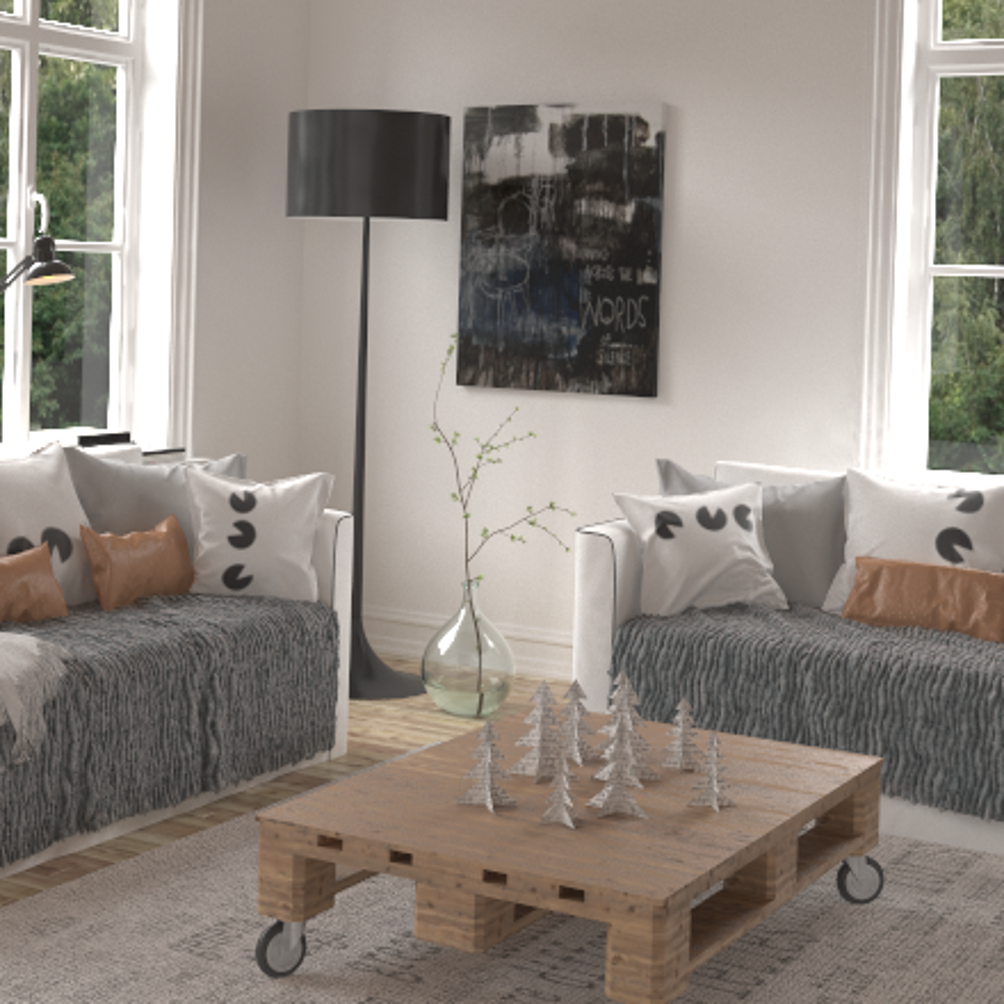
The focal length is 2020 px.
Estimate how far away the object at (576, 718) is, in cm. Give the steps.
Endpoints: (572, 680), (593, 762)
Actual size ≈ 17.3 cm
Size in the image = √((593 - 572)² + (762 - 680)²) = 85 px
Distance = focal length · actual size / size in the image = 2020 · 17.3 / 85 = 411.1 cm
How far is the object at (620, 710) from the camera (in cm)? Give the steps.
Endpoints: (617, 674), (645, 764)
Actual size ≈ 19.6 cm
Size in the image = √((645 - 617)² + (764 - 674)²) = 94 px
Distance = focal length · actual size / size in the image = 2020 · 19.6 / 94 = 421.2 cm
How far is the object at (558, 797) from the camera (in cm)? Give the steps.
Endpoints: (563, 756), (551, 823)
Actual size ≈ 12.2 cm
Size in the image = √((563 - 551)² + (823 - 756)²) = 68 px
Distance = focal length · actual size / size in the image = 2020 · 12.2 / 68 = 362.4 cm
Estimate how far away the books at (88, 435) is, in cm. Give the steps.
Endpoints: (31, 433), (131, 439)
Actual size ≈ 29.8 cm
Size in the image = √((131 - 31)² + (439 - 433)²) = 100 px
Distance = focal length · actual size / size in the image = 2020 · 29.8 / 100 = 602.0 cm
